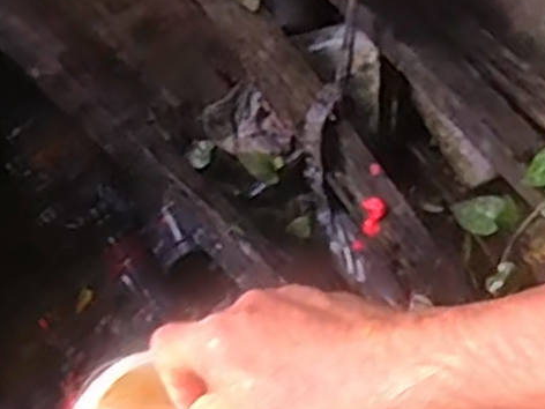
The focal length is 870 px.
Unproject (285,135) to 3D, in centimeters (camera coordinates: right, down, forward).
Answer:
(1.7, -8.6, 108.4)

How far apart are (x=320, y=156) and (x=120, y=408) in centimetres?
54.3

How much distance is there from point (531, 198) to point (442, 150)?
0.478ft

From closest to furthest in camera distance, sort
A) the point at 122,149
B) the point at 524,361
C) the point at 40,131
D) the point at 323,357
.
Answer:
the point at 524,361, the point at 323,357, the point at 122,149, the point at 40,131

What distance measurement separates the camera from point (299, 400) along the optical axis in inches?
14.23

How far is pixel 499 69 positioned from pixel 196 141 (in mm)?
401

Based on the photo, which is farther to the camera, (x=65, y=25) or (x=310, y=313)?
(x=65, y=25)

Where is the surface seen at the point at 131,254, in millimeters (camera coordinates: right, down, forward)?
(-186, 66, 1153)

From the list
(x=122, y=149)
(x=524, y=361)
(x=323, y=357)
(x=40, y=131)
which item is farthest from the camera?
(x=40, y=131)

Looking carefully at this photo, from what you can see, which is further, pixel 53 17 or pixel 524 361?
pixel 53 17

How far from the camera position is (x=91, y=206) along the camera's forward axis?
4.003 ft

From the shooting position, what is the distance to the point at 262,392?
0.368 metres

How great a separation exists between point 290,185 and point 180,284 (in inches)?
7.52

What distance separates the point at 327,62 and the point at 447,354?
82.8 cm

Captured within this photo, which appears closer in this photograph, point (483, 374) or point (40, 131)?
point (483, 374)

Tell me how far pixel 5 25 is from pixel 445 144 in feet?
1.890

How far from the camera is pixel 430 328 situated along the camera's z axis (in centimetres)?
35.2

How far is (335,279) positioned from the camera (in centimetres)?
110.0

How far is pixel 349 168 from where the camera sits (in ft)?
3.497

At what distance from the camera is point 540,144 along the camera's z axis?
109.4 cm

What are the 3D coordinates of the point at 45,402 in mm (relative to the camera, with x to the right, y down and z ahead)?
(-290, 253, 1120)

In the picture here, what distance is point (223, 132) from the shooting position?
1.067 metres

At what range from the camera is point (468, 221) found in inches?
43.46
